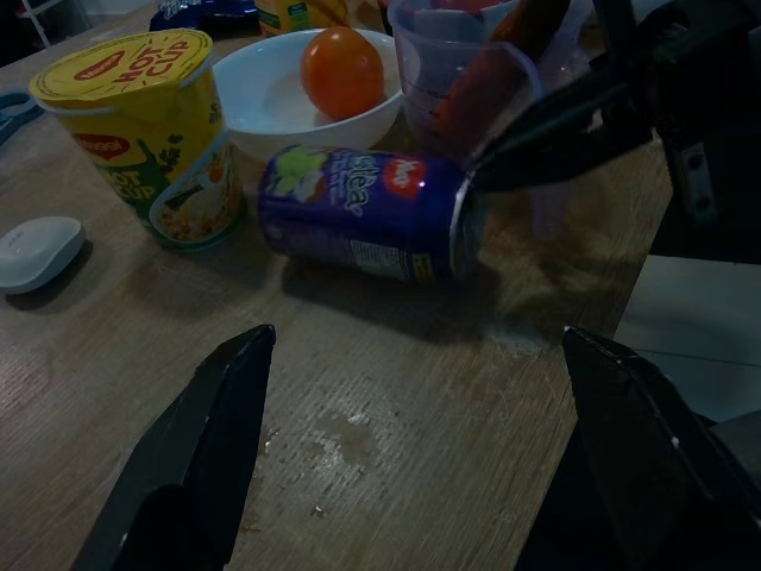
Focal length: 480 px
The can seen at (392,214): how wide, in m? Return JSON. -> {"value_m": 0.063}
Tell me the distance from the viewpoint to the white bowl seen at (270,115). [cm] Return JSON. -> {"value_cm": 39.3}
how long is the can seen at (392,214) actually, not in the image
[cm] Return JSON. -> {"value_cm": 12.4}
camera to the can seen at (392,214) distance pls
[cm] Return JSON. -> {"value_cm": 23.5}
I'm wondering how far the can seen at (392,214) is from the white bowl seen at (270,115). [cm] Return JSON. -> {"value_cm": 21.4}
